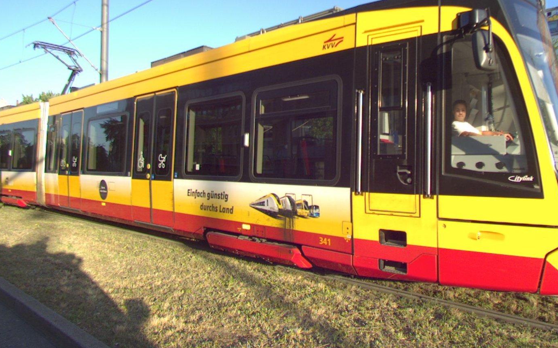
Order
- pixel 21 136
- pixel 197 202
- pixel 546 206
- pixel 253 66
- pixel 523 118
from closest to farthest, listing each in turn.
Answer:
pixel 546 206 < pixel 523 118 < pixel 253 66 < pixel 197 202 < pixel 21 136

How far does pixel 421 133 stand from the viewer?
402 cm

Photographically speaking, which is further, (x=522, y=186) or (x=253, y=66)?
(x=253, y=66)

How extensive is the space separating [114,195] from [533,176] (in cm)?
760

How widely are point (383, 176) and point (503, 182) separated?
1.15 m

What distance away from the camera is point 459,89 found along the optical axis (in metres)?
5.67

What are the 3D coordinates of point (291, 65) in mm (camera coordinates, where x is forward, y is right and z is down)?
(5139, 168, -1362)

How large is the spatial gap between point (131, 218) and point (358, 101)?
213 inches

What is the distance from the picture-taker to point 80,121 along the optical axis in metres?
10.0

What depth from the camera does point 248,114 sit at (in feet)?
19.1

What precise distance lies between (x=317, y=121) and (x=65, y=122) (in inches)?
337

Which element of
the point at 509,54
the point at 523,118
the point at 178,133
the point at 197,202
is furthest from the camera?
the point at 178,133

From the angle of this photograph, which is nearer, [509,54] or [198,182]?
[509,54]

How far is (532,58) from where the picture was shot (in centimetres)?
498

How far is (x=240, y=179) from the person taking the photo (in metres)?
5.73

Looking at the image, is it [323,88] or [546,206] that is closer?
[546,206]

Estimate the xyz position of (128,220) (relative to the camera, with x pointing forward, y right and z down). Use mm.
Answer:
(8408, -3029, 904)

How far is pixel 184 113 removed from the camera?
7.07 meters

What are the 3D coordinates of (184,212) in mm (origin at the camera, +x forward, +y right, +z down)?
(6723, -1516, 606)

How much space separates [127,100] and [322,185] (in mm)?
5248

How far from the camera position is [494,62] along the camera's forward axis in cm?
363

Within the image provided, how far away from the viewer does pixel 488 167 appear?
371cm

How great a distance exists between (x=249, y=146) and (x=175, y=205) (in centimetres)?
189
